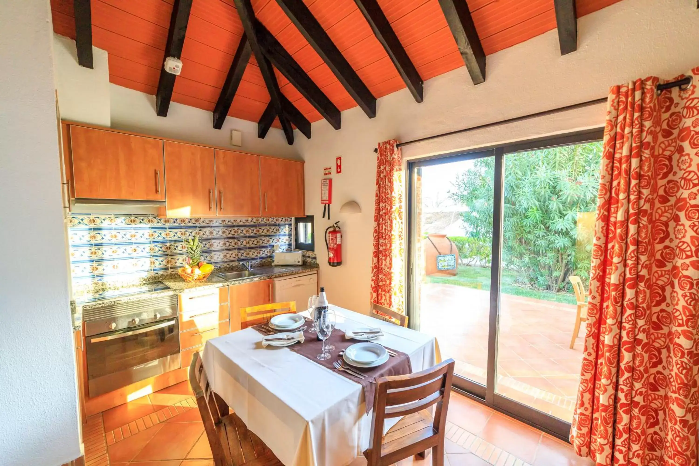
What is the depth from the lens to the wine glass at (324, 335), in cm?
165.0
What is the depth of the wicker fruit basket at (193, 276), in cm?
292.0
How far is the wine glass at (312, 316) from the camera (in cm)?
192.6
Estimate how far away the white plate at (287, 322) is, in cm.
202.0
